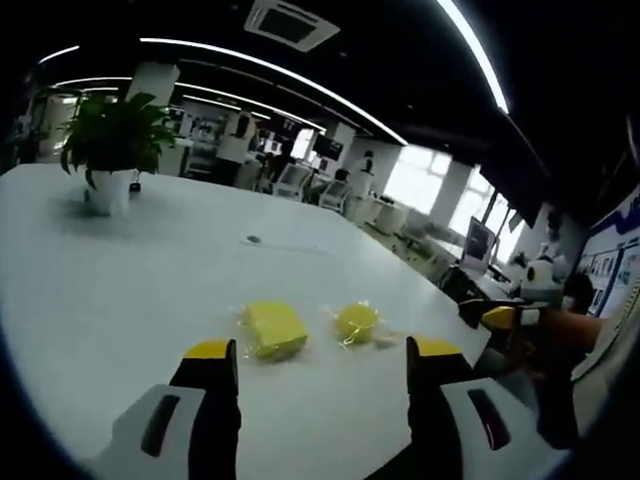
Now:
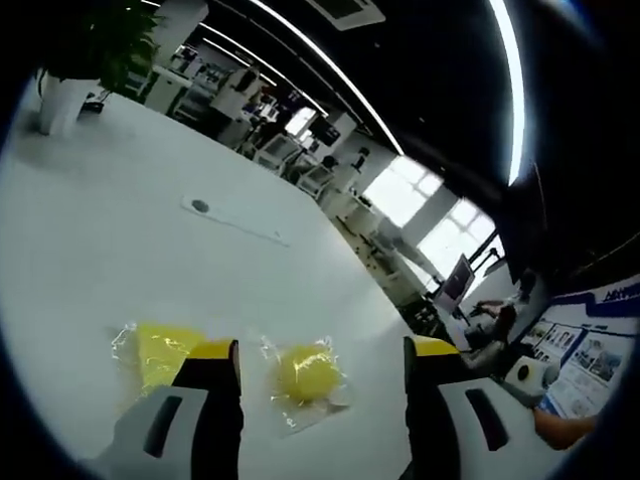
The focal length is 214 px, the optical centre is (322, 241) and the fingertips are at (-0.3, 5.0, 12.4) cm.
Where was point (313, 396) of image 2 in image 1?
[362, 336]
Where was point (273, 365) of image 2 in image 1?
[331, 320]
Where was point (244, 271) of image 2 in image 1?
[300, 273]
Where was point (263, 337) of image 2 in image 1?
[324, 306]
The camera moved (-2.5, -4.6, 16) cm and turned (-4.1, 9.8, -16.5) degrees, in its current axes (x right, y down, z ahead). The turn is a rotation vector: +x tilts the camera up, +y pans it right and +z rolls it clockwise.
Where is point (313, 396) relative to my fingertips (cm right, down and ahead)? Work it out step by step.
In image 1: (362, 336)
Lens distortion: too large to triangulate
Depth ≈ 20.7 cm
Right of the camera ≈ -1.1 cm
Down from the camera ≈ 18.7 cm
From the fingertips = (right, down, depth) − fingertips = (-1.1, 18.7, 20.7) − (-0.3, 5.0, 12.4) = (-0.8, 13.7, 8.3) cm
Between the fingers? no
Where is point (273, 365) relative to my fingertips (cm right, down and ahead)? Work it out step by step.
In image 1: (331, 320)
Lens distortion: too large to triangulate
Depth ≈ 24.0 cm
Right of the camera ≈ -6.5 cm
Down from the camera ≈ 16.3 cm
From the fingertips = (right, down, depth) − fingertips = (-6.5, 16.3, 24.0) − (-0.3, 5.0, 12.4) = (-6.2, 11.3, 11.6) cm
Between the fingers? no
